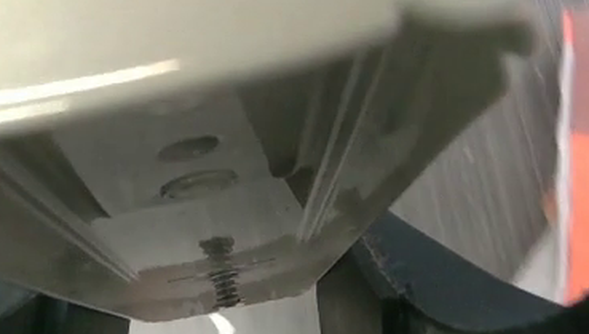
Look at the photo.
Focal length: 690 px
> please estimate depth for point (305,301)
approx. 11.7 inches
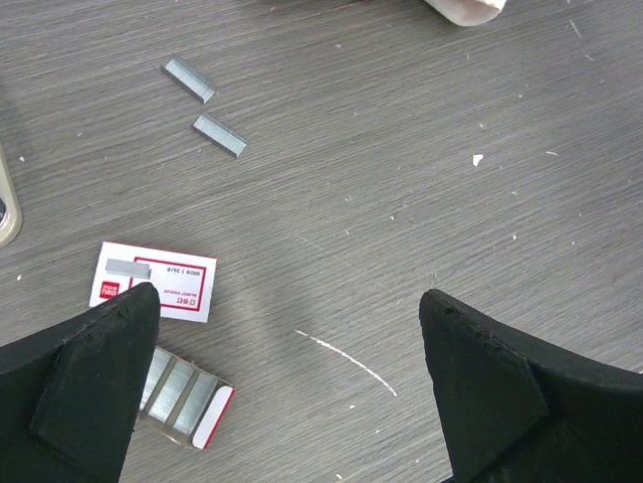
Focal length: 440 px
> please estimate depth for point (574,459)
approx. 2.7 inches
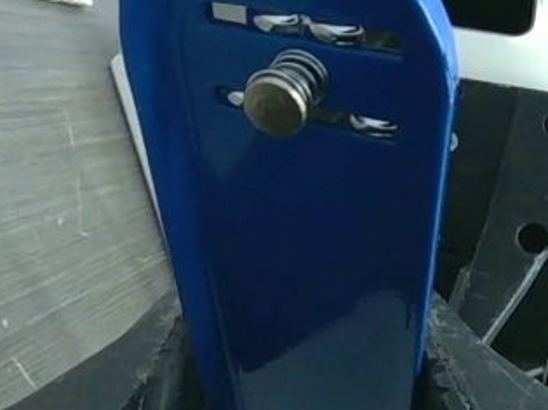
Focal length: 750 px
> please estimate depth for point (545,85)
approx. 8.8 inches
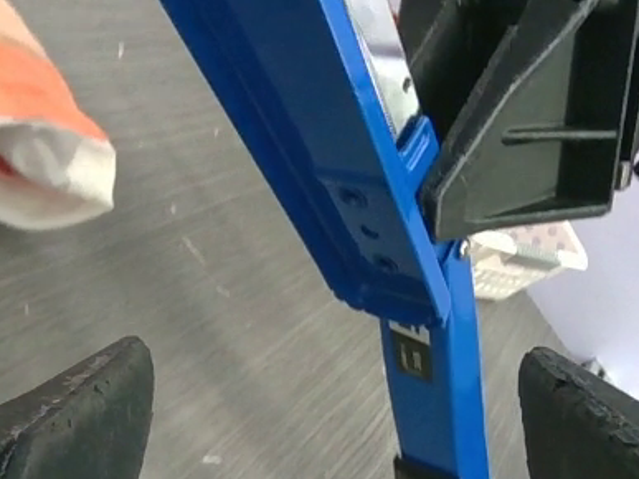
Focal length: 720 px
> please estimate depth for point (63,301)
approx. 11.8 inches
